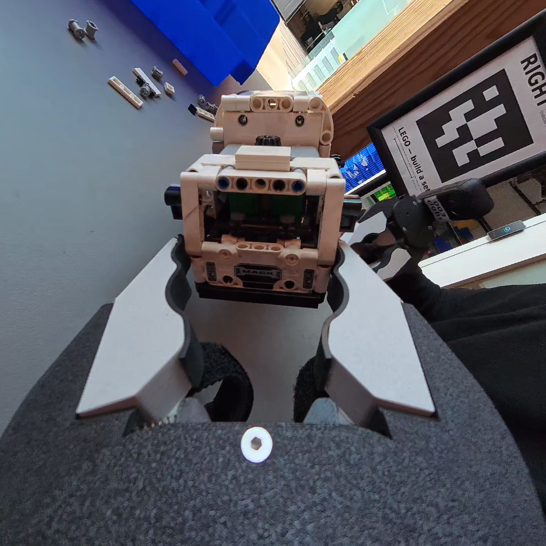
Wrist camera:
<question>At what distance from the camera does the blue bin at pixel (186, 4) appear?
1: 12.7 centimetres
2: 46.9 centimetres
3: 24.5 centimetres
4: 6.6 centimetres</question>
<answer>3: 24.5 centimetres</answer>
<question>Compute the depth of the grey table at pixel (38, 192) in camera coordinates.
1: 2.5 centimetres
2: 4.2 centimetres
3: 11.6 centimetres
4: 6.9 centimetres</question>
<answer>3: 11.6 centimetres</answer>
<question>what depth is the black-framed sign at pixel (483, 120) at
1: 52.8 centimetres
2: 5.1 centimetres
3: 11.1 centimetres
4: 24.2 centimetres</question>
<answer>1: 52.8 centimetres</answer>
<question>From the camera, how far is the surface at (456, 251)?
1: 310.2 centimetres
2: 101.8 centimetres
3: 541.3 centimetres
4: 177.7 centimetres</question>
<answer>4: 177.7 centimetres</answer>
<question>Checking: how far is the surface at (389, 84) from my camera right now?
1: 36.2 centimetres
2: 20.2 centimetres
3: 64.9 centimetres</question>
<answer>3: 64.9 centimetres</answer>
